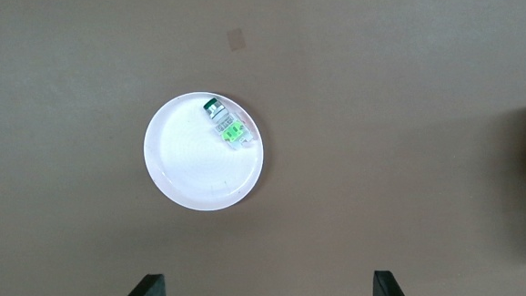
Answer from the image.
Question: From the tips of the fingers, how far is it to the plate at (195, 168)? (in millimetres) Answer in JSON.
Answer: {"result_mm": 422}

